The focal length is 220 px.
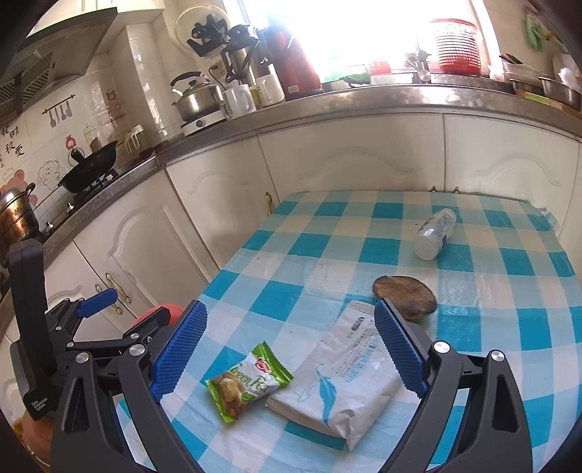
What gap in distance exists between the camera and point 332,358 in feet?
0.610

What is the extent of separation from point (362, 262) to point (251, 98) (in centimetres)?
54.1

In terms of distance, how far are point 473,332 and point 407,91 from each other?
0.367 metres

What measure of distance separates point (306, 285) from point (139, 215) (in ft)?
2.066

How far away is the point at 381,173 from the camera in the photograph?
0.424 metres

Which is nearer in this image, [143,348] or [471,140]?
[143,348]

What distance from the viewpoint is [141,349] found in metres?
0.064

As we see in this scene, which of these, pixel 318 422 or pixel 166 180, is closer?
pixel 318 422

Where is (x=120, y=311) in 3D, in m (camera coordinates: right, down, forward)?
(-0.556, 0.227, 0.543)

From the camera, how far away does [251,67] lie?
0.669 meters

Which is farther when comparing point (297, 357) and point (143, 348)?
point (297, 357)

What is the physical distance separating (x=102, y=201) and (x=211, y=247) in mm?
481

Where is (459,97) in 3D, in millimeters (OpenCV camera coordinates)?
(283, -243, 238)

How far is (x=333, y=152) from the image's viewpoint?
43.8 centimetres

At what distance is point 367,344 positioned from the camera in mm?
186

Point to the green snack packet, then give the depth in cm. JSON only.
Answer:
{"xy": [249, 382], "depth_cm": 17.4}

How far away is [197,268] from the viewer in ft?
2.794

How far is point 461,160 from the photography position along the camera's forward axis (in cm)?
32.5
